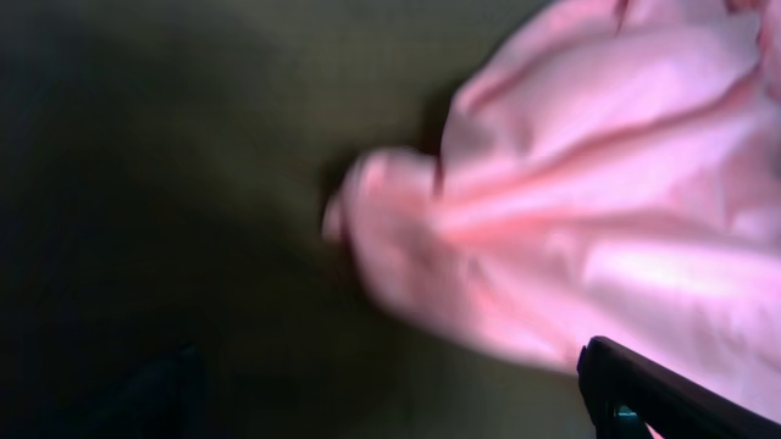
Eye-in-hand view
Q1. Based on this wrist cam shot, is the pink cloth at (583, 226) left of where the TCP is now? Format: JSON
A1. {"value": false}

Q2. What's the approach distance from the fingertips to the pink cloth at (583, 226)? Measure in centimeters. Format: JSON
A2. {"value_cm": 8.8}

